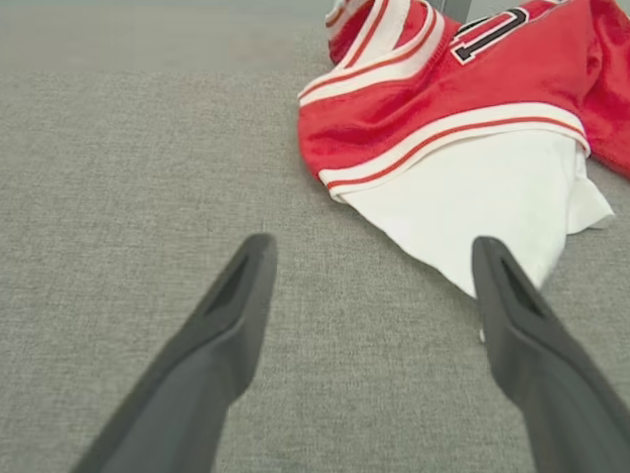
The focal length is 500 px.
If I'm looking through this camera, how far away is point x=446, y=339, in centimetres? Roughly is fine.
19 centimetres.
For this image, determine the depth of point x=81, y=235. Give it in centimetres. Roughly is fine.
21 centimetres.
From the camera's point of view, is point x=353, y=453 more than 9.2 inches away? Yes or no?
No.
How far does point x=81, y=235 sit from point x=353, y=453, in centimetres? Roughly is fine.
14 centimetres.
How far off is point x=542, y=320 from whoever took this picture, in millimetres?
77 millimetres.
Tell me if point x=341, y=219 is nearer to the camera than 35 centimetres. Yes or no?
Yes.
